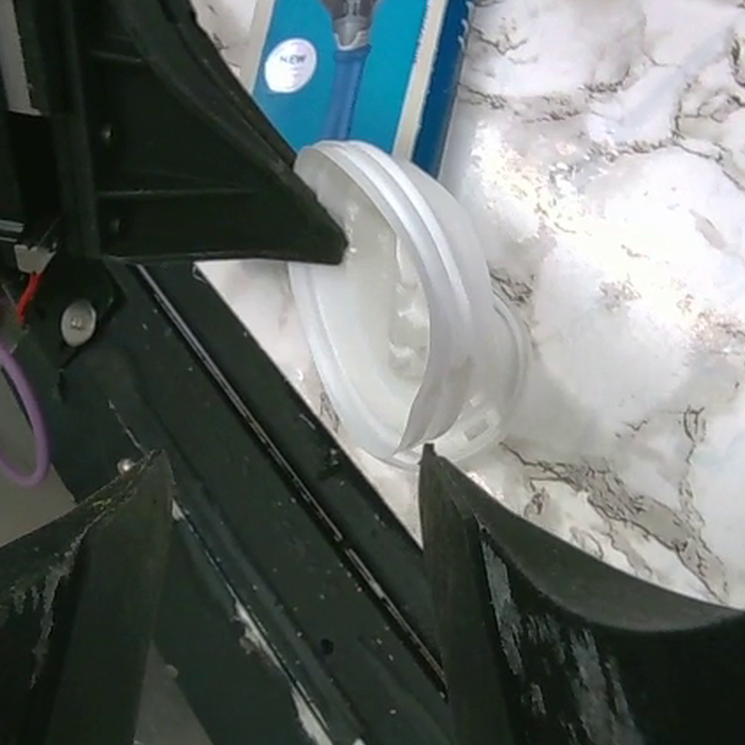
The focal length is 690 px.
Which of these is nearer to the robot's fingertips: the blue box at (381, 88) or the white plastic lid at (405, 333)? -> white plastic lid
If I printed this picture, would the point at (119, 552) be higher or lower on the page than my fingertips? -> lower
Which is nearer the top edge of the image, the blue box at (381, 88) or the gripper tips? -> the blue box at (381, 88)
